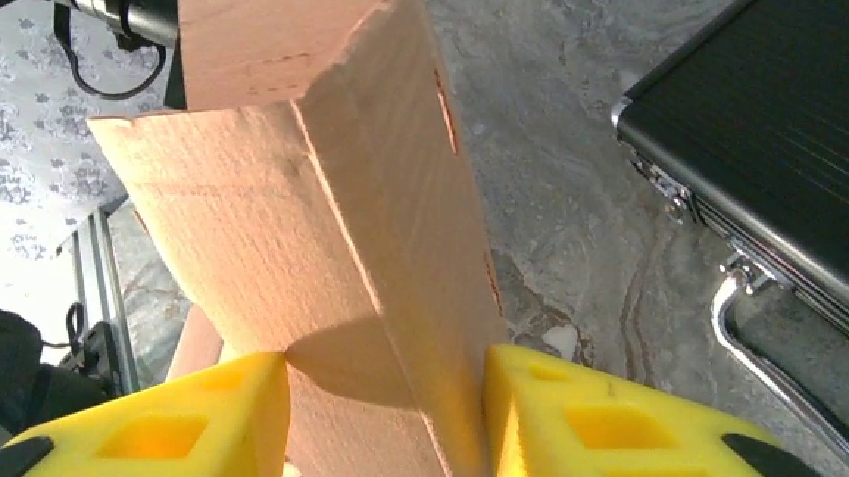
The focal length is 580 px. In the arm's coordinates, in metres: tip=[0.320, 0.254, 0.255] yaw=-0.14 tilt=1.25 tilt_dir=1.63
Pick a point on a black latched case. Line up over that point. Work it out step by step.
Black latched case: pixel (736, 127)
Where the gripper would land: (386, 375)
Gap right in the picture ~ 0.092 m
Gap up in the picture ~ 0.151 m
Picture right, in the arm's axes = (cos(yaw), sin(yaw)) = (cos(-0.14), sin(-0.14)) = (0.990, -0.140)
Picture up, in the arm's axes = (-sin(yaw), cos(yaw)) = (0.140, 0.990)
Move = gap right * picture right + gap up * picture up = 0.092 * (0.990, -0.140) + 0.151 * (0.140, 0.990) = (0.112, 0.137) m
Goal = tip + move = (0.320, 0.254) + (0.112, 0.137) = (0.432, 0.391) m
Length of the move = sqrt(0.112**2 + 0.137**2) = 0.177 m
Lined up before the move (within 0.02 m)? 0.177 >= 0.02, so no
